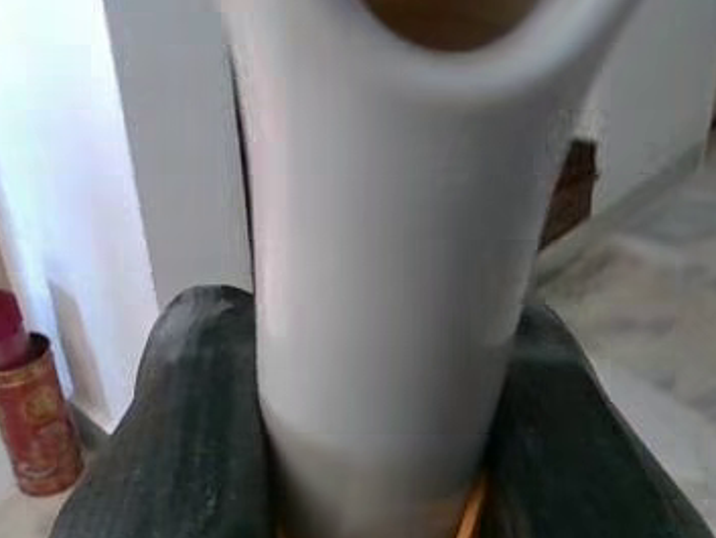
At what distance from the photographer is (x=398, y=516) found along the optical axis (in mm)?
68

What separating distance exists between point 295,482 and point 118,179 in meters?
0.855

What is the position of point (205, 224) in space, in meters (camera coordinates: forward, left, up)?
(0.943, 0.176, 0.051)

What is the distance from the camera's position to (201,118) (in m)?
0.894

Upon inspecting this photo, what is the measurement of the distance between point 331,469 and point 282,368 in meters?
0.010

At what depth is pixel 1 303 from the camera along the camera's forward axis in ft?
3.476

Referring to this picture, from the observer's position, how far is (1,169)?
1084mm

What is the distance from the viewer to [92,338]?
108.5 centimetres

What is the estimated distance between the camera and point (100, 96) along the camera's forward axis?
0.840m

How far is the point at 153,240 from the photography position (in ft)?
2.950

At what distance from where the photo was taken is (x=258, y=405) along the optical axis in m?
0.069

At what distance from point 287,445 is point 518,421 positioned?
1.9 cm

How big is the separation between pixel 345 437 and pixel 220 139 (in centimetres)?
88.2

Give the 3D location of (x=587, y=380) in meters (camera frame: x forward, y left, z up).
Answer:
(0.079, -0.021, -0.010)

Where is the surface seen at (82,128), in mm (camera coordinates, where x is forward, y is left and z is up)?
(886, 302, 153)

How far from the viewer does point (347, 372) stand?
63 mm
